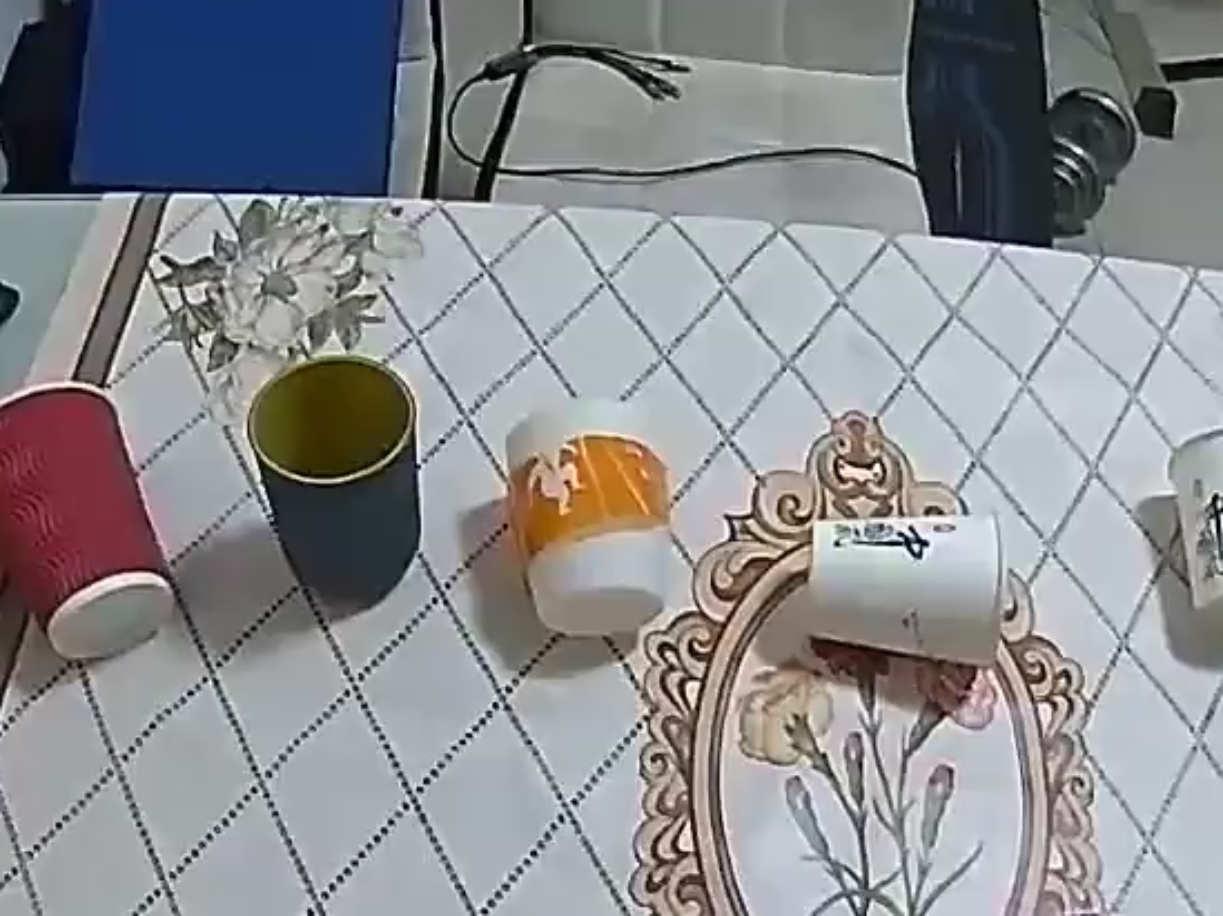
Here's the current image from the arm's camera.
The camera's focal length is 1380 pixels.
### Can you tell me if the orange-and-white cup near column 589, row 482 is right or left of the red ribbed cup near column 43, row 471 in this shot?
right

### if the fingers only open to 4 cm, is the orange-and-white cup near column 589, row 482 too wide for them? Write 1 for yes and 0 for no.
1

